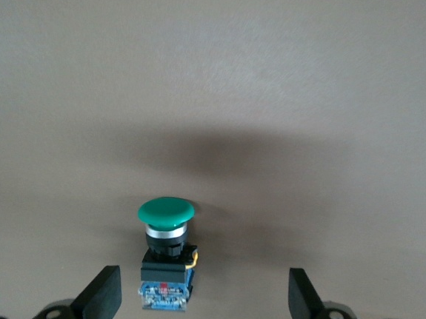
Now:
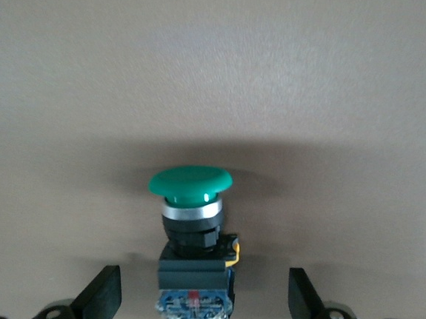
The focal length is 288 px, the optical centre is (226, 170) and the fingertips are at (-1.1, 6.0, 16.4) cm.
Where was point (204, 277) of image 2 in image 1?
[172, 274]
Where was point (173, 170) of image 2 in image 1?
[155, 202]
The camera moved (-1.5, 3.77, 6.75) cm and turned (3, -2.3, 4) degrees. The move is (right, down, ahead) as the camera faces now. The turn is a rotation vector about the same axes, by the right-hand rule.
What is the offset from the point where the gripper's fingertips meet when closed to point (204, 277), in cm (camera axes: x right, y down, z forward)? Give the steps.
In image 1: (172, 274)
Lens distortion: small, but there's too little parallax to triangulate reliably
Estimated depth ≈ 13.2 cm
Right of the camera = (x - centre x) × depth / focal length = (204 - 226) × 13.2 / 288 = -1.0 cm
Down from the camera = (y - centre y) × depth / focal length = (277 - 170) × 13.2 / 288 = 4.9 cm
From the fingertips = (right, down, depth) - fingertips = (-1.0, 4.9, 13.2) - (-1.1, 6.0, 16.4) = (0.1, -1.1, -3.2) cm
Between the fingers? maybe
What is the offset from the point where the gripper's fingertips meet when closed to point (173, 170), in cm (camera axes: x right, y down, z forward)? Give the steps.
In image 1: (155, 202)
Lens distortion: small
Corrected for the turn = (155, 202) rotated by (-3, 2.3, -4) degrees = (170, 221)
Disparity in y = 221 - 170 = 51 px
Pixels from centre = 221 - 170 = 51 px
Depth = (focal length × move down - pixels from centre × move ahead) / disparity = (288 × 3.77 - 51 × 6.75) / 51 = (1085.76 - 344.25) / 51 = 741.51 / 51 = 14.5 cm
Right of the camera = (x - centre x) × depth / focal length = (173 - 226) × 14.5 / 288 = -2.7 cm
Down from the camera = (y - centre y) × depth / focal length = (170 - 170) × 14.5 / 288 = 0.0 cm
From the fingertips = (right, down, depth) - fingertips = (-2.7, 0.0, 14.5) - (-1.1, 6.0, 16.4) = (-1.6, -6.0, -1.9) cm
Between the fingers? no
